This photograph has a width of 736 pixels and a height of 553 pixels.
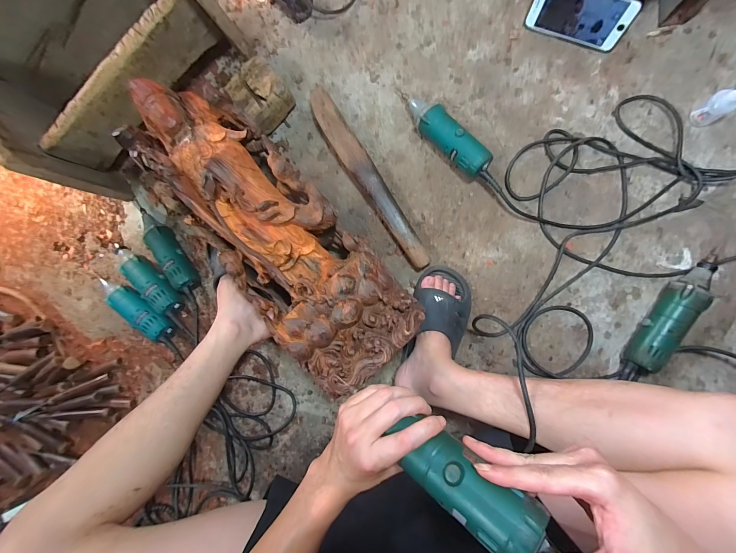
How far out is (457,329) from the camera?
0.547 metres

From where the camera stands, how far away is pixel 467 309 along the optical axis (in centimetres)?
56.3

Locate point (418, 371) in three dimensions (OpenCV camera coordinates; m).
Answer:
(0.083, 0.155, 0.510)

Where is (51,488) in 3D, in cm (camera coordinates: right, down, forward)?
(-38.6, 25.8, 38.0)

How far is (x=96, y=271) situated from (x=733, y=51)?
1.308m

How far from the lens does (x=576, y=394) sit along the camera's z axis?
0.367 m

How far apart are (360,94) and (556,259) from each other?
0.492 meters

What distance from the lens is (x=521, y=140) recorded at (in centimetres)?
57.8

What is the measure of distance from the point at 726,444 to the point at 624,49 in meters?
0.632

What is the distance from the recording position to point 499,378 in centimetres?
44.3

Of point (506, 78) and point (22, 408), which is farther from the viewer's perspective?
point (22, 408)

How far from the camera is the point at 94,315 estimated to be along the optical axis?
0.714 metres

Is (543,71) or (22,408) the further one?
(22,408)

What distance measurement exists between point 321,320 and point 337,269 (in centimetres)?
7.8

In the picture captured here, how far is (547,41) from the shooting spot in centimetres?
57.9

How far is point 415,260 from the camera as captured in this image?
572mm

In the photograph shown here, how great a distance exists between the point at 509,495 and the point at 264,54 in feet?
2.755

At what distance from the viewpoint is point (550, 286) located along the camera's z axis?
1.855ft

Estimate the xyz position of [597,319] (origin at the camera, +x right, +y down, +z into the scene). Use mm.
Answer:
(407, 75, 552)

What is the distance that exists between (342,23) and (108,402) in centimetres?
93.8

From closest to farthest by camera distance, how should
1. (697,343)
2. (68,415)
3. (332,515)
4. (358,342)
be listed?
(332,515)
(358,342)
(697,343)
(68,415)

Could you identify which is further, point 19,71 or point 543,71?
point 19,71

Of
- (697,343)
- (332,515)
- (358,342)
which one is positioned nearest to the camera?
(332,515)
